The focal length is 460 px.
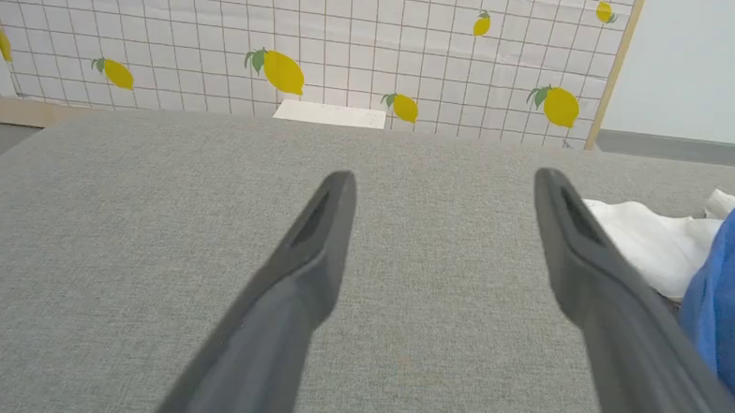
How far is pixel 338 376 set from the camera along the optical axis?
0.759 ft

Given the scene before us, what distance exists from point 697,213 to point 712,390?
14.09 inches

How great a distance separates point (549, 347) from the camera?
0.793ft

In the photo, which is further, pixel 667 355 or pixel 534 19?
pixel 534 19

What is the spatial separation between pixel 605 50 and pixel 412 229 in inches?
26.56

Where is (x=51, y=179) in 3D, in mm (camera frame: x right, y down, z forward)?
(-225, -21, 353)

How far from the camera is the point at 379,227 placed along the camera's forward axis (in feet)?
1.02

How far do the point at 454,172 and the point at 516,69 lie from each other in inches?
20.96

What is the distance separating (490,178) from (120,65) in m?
0.80

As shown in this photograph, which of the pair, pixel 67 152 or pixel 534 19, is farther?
pixel 534 19

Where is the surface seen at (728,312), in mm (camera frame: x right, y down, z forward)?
(192, 58, 229)

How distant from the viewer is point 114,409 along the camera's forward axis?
220 millimetres

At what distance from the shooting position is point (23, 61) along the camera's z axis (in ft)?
2.95

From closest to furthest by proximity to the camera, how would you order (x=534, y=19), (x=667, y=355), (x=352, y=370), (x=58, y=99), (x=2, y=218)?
(x=667, y=355)
(x=352, y=370)
(x=2, y=218)
(x=534, y=19)
(x=58, y=99)

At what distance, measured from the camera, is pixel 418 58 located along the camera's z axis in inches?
32.21

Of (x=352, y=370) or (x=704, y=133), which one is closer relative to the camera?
(x=352, y=370)

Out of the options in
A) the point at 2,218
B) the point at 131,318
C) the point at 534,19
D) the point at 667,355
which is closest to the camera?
the point at 667,355

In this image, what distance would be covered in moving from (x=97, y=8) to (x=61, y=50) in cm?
12.0

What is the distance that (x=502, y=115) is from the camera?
0.87 m

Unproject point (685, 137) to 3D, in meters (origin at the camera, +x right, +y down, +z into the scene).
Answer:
(0.765, -0.163, 1.013)

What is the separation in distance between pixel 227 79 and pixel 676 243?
2.625ft

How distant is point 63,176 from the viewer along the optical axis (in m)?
0.36

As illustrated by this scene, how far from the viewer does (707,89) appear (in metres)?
0.94
